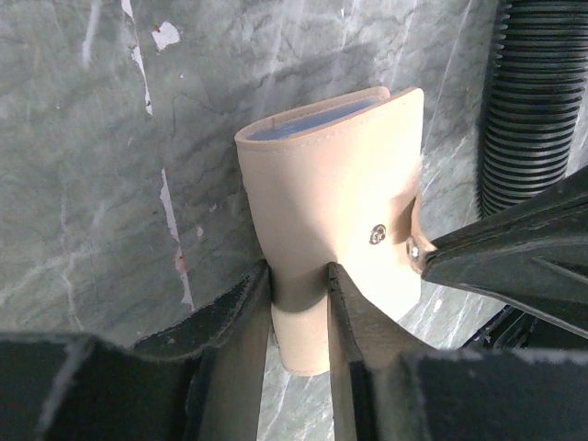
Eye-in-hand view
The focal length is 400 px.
Does the spot at pixel <237, 402> lie farther from the camera than the spot at pixel <517, 100>? no
Which is at less depth: the spot at pixel <417, 79> or the spot at pixel <253, 86>? the spot at pixel <253, 86>
From where this photo was taken, how far away is the spot at pixel <342, 140>? 122 millimeters
Measure the straight-line distance from the spot at pixel <417, 79> to the spot at pixel <342, 140>. 85 millimeters
Next, the distance between the spot at pixel <237, 402> and the spot at pixel <253, 86>. 96 millimeters
What's the camera's distance to the spot at pixel <299, 266>? 138 millimeters
What's the distance from my viewpoint to the spot at pixel <194, 147>? 126 millimeters
